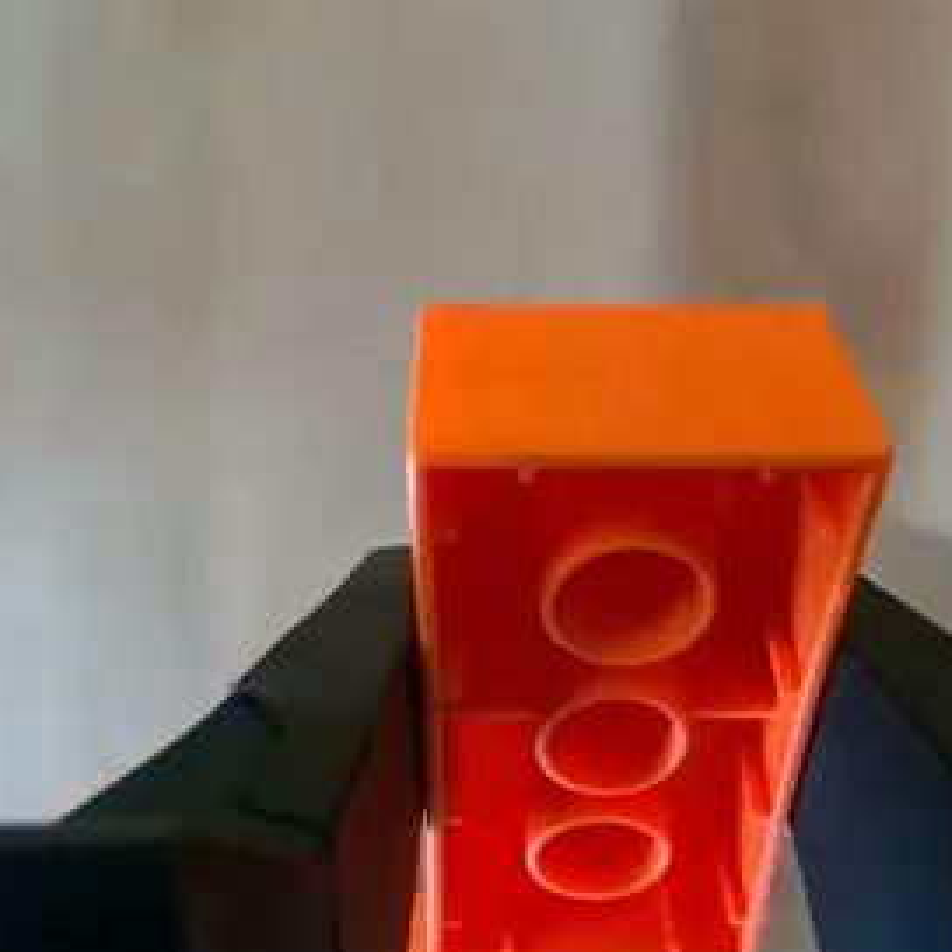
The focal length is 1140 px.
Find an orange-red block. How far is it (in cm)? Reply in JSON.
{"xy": [649, 439], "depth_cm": 7.4}
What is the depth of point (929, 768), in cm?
6.9
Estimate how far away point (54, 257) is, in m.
0.18
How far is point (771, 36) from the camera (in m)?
0.15
